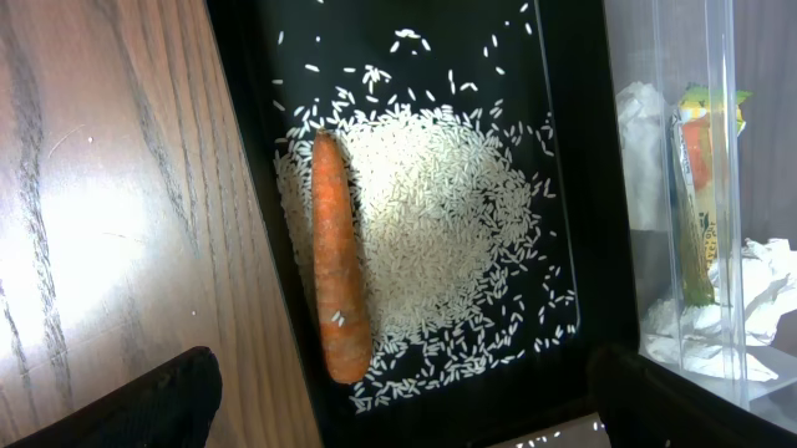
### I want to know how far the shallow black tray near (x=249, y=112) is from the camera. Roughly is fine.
0.20 meters.

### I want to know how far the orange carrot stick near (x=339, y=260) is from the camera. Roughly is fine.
0.20 meters.

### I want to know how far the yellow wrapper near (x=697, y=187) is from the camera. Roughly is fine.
0.24 meters.

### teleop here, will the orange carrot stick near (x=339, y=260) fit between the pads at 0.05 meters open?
Yep.

